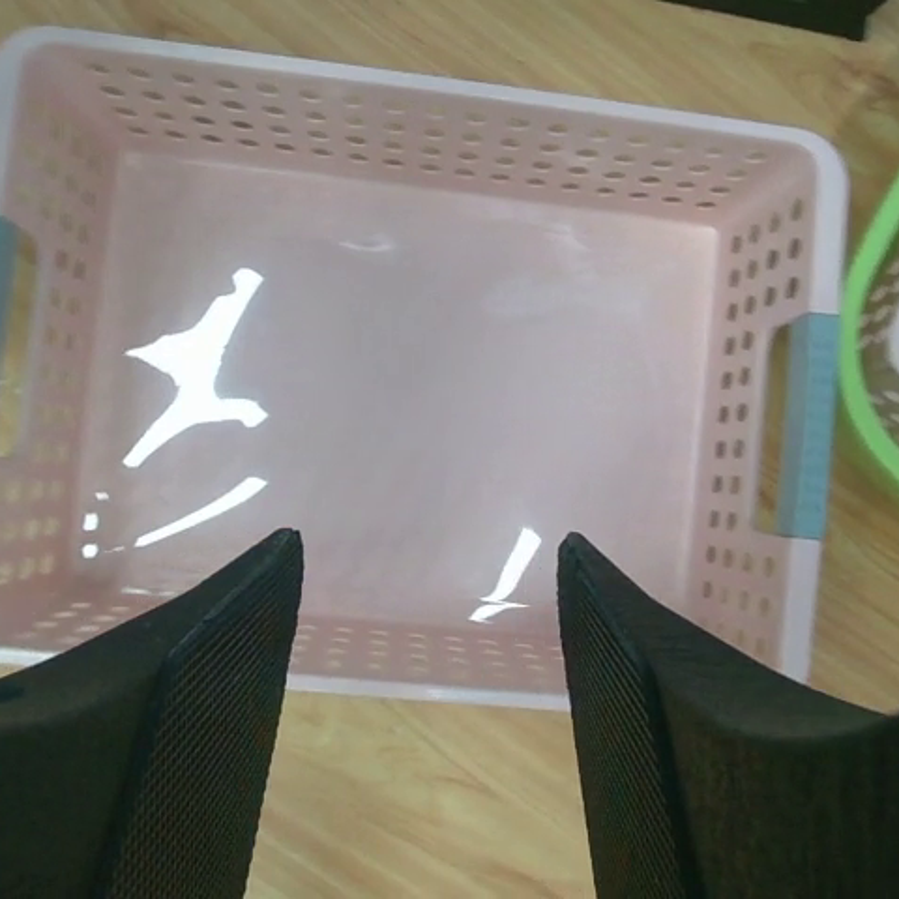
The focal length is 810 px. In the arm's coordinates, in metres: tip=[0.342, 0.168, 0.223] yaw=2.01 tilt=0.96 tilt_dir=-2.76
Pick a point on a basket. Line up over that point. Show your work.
Basket: pixel (418, 298)
Going straight down, the gripper lands at: (410, 531)
Offset right in the image ≈ 0.003 m
Offset up in the image ≈ 0.103 m
Image right, in the arm's axes = (cos(yaw), sin(yaw)) = (cos(2.01), sin(2.01)) = (-0.425, 0.905)
Image up, in the arm's axes = (-sin(yaw), cos(yaw)) = (-0.905, -0.425)
Move = offset right × image right + offset up × image up = 0.003 × (-0.425, 0.905) + 0.103 × (-0.905, -0.425) = (-0.094, -0.041) m
Target = tip + move = (0.342, 0.168) + (-0.094, -0.041) = (0.248, 0.127) m
Length of the move = √((-0.094)² + (-0.041)²) = 0.103 m
Lined up already (within 0.02 m)? 0.103 ≥ 0.02, so no
